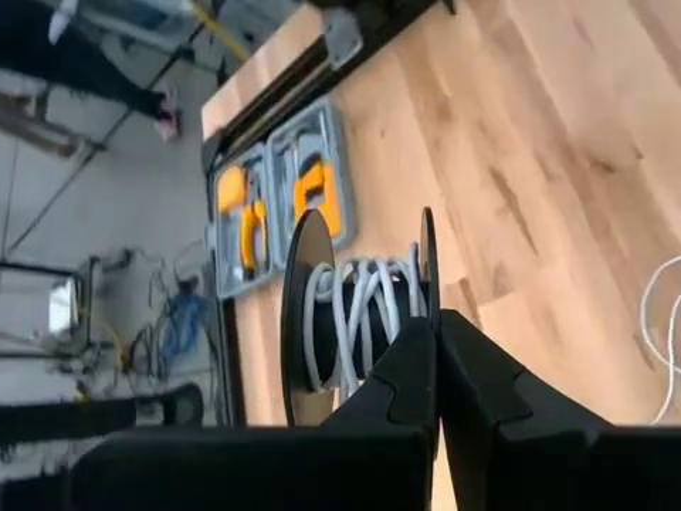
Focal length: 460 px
Question: How far does the camera sit from point x=484, y=381?
A: 7 centimeters
B: 4 centimeters
Answer: A

Question: When you look at this photo, can you tell me which of the two, point x=254, y=132 or point x=85, y=440, is positioned farther away from the camera that took it?
A: point x=254, y=132
B: point x=85, y=440
Answer: B

Question: In the actual world, point x=328, y=152 is how far from point x=254, y=132?
A: 36 centimeters
B: 9 centimeters
C: 71 centimeters
D: 18 centimeters
Answer: D

Question: How much further from the lens than point x=556, y=100 is point x=328, y=152?
A: 17 centimeters
B: 8 centimeters
Answer: A

Question: Find the depth of point x=223, y=479.
A: 4 centimeters
B: 2 centimeters
Answer: A

Question: What is the direct line distance between point x=556, y=100 and point x=85, y=440?
A: 200 centimeters
B: 95 centimeters
Answer: A

Question: Can you tell how far point x=466, y=198 is from the camera?
A: 45 centimeters
B: 210 centimeters
C: 125 centimeters
D: 75 centimeters
Answer: A

